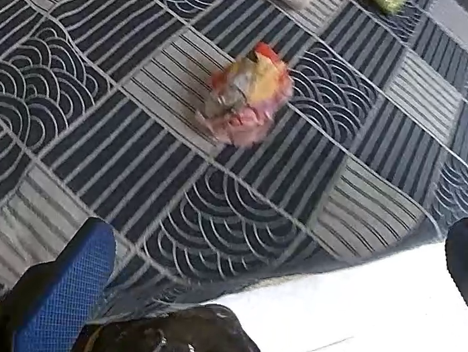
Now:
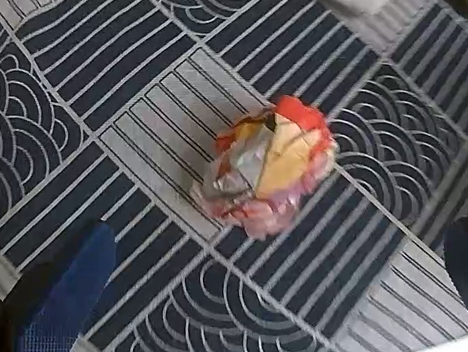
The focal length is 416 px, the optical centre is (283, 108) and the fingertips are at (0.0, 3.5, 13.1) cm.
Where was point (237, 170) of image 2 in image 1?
[234, 86]
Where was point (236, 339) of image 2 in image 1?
[237, 226]
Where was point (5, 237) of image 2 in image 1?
[53, 157]
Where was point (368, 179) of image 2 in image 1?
[314, 115]
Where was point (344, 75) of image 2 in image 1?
[289, 47]
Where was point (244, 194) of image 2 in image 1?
[240, 103]
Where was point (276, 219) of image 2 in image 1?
[258, 131]
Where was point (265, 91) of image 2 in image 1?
[236, 56]
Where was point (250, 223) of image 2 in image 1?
[241, 133]
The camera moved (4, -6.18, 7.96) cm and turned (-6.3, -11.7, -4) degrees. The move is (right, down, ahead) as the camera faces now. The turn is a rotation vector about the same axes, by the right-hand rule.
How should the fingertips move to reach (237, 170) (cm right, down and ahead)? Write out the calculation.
Match in image 1: (234, 86)
Lens distortion: small
Corrected for the turn = (234, 86) rotated by (6.3, 11.7, 4) degrees = (322, 39)
Disparity in y = 39 − 170 = -131 px
Pixels from centre = 39 − 108 = -69 px
Depth = (focal length × move down − pixels from centre × move ahead) / disparity = (416 × (-6.18) − (-69) × 7.96) / (-131) = (-2570.88 − (-549.24)) / (-131) = -2021.64 / (-131) = 15.4 cm
Right of the camera = (x − centre x) × depth / focal length = (237 − 283) × 15.4 / 416 = -1.7 cm
Down from the camera = (y − centre y) × depth / focal length = (170 − 108) × 15.4 / 416 = 2.3 cm
Offset = (right, down, depth) − fingertips = (-1.7, 2.3, 15.4) − (0.0, 3.5, 13.1) = (-1.7, -1.2, 2.3) cm
Would closing now pinch that exact spot? no
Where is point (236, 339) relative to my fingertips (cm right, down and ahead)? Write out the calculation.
Match in image 1: (237, 226)
Lens distortion: too large to triangulate
Estimated depth ≈ 16.8 cm
Right of the camera ≈ -2.2 cm
Down from the camera ≈ 10.5 cm
Offset = (right, down, depth) − fingertips = (-2.2, 10.5, 16.8) − (0.0, 3.5, 13.1) = (-2.2, 7.0, 3.7) cm
Would closing now pinch that exact spot? no
